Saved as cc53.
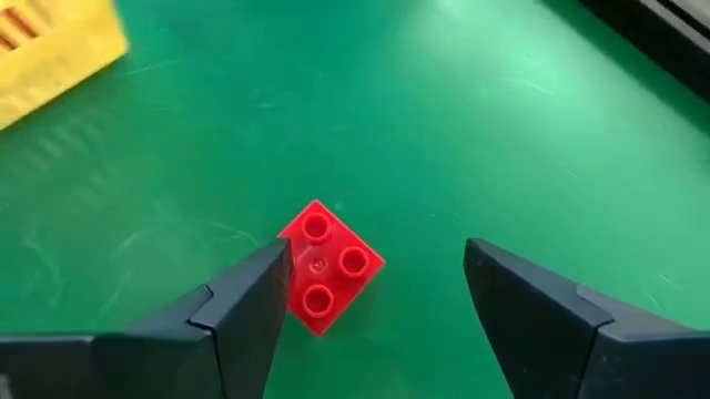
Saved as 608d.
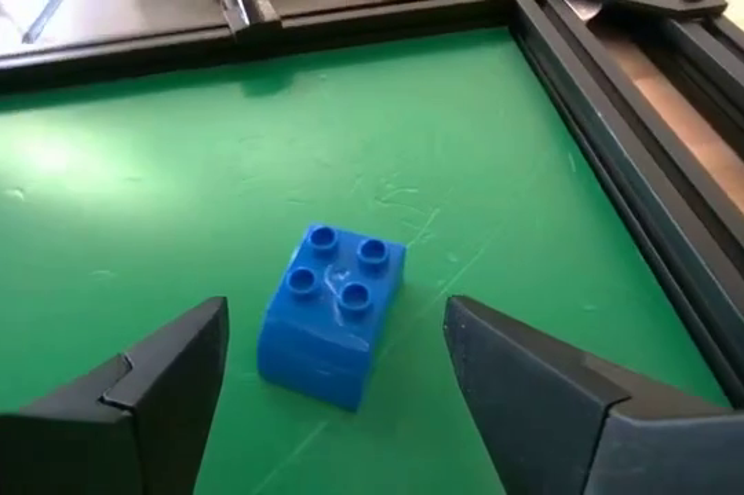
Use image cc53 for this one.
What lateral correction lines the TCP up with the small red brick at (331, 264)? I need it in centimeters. Left by 1.8 cm.
